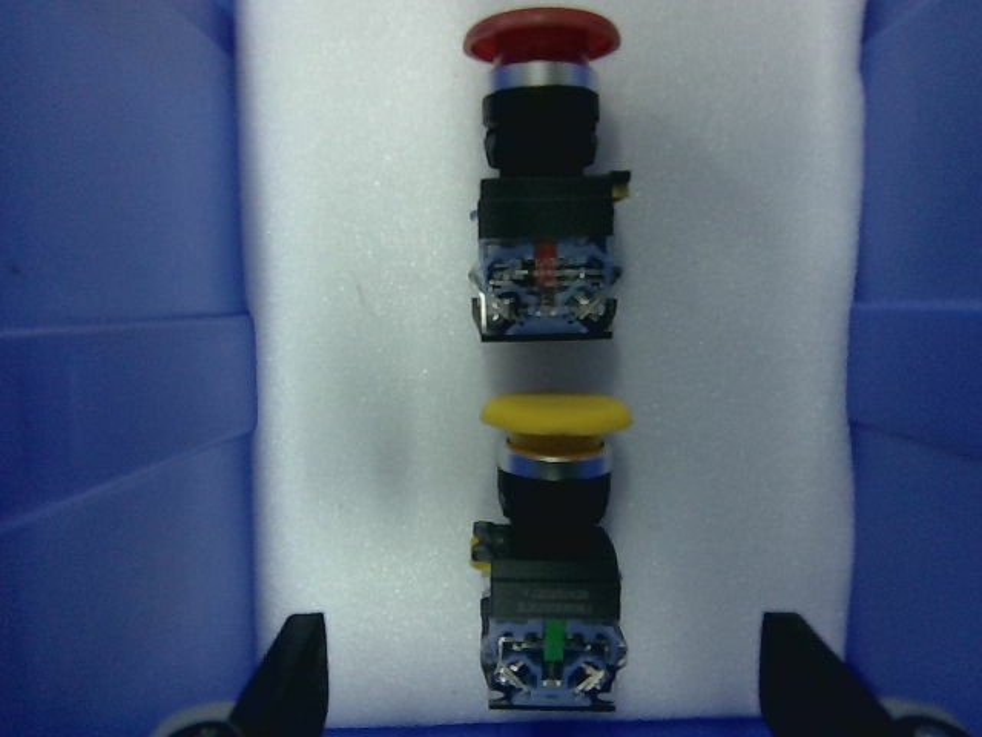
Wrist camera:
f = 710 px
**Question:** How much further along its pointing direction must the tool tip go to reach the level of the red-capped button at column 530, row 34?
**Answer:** 1.8cm

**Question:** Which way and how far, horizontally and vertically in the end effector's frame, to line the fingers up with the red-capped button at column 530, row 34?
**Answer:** 0.5cm left, 13.3cm up

